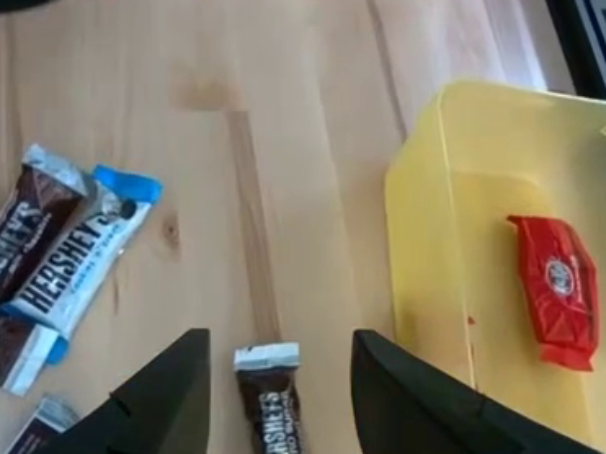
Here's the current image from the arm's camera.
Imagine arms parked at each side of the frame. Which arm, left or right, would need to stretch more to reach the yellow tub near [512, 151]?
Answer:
left
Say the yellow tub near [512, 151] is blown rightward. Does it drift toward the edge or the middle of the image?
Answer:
the edge
